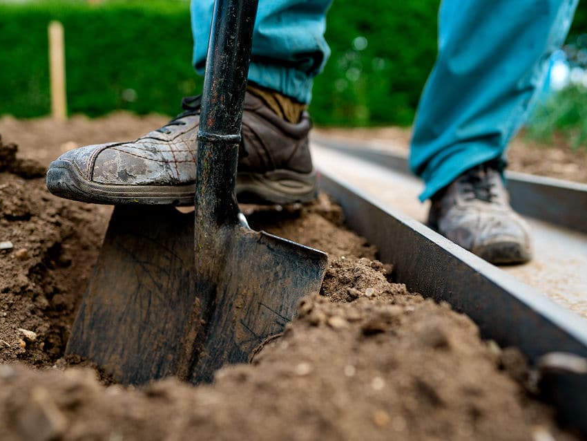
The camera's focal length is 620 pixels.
Quick one: depth of the shoe sole seen at (183, 193)? (Unit: cm) -> 63.3 cm
Estimate the camera's range to the wooden stake. (Unit: cm) -> 259.2 cm
Distance from the wooden stake seen at (57, 71) to the shoe sole seen at (183, 193)? (Unit: cm) -> 220.9 cm
